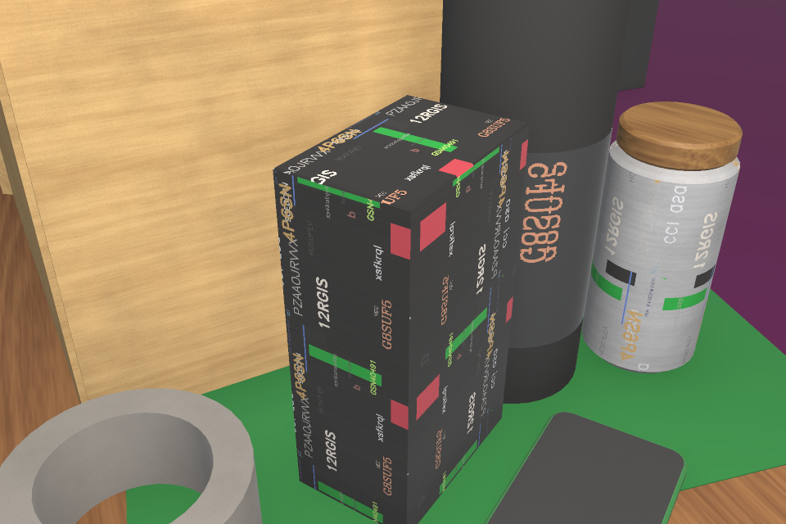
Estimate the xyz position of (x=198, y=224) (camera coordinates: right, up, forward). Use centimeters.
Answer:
(-10.0, 1.9, 41.7)

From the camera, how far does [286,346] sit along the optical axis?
48.4cm

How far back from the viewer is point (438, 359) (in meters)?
0.351

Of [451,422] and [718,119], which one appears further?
[718,119]

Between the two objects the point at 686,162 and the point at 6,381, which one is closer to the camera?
the point at 686,162

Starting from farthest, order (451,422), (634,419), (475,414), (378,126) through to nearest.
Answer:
1. (634,419)
2. (475,414)
3. (451,422)
4. (378,126)

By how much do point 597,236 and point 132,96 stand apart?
26.5 centimetres

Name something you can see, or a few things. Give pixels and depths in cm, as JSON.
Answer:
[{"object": "jar", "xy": [659, 233], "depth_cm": 43.0}]

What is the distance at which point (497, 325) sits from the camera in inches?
15.78

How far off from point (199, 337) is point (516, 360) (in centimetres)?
17.5

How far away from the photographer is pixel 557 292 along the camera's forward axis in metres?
0.427

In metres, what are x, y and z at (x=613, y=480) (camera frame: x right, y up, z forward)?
(0.109, -0.108, 0.403)

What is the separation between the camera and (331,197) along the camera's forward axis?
309mm

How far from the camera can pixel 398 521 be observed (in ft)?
1.245

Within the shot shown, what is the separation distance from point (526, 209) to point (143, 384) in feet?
0.749

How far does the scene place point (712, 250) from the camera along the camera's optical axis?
1.449ft

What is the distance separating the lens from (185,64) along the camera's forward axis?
0.374m

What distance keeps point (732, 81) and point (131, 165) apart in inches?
130.32
